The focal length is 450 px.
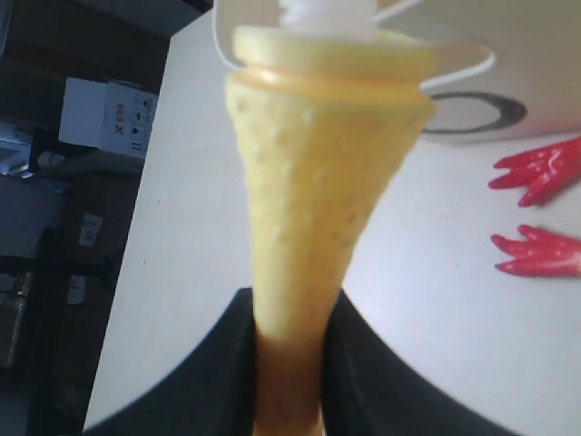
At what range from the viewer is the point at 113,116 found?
1.32 m

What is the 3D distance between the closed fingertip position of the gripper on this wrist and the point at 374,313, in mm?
182

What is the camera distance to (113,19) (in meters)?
1.50

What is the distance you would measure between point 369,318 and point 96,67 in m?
1.42

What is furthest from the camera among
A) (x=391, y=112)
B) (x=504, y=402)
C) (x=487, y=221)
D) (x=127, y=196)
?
(x=127, y=196)

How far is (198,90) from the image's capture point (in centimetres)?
58.1

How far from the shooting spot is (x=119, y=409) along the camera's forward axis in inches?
21.61

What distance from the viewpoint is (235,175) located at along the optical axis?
460mm

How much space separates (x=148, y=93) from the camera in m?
1.42

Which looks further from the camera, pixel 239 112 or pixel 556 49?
pixel 556 49

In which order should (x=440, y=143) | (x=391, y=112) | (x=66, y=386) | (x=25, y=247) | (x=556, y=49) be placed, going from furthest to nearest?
(x=25, y=247) → (x=66, y=386) → (x=440, y=143) → (x=556, y=49) → (x=391, y=112)

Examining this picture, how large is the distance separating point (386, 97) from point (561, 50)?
0.396 feet

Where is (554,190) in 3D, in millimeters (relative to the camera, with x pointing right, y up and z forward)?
(127, 4, 217)

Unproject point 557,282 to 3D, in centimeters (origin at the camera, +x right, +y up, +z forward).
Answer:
(12.7, -4.0, 21.3)

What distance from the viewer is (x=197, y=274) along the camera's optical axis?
1.555 feet

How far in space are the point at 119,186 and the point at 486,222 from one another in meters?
1.48

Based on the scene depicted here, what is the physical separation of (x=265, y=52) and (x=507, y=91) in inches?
5.79

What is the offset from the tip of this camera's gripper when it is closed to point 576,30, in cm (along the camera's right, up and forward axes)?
(9.1, 8.5, 2.2)

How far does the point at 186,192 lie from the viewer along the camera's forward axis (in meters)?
0.54

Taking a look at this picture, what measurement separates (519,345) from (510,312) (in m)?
0.02

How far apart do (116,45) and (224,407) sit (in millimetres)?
1628

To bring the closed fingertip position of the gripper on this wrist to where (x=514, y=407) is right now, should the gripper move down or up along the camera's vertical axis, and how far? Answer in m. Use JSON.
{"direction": "down", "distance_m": 0.067}

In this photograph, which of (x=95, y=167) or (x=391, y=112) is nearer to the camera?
(x=391, y=112)

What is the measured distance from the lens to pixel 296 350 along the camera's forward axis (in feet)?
0.29

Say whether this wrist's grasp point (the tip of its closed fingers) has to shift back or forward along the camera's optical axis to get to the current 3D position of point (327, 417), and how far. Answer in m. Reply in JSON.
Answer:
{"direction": "back", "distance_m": 0.027}

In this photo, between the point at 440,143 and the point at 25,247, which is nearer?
the point at 440,143

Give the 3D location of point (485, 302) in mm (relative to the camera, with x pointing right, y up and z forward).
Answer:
(103, -54, 236)
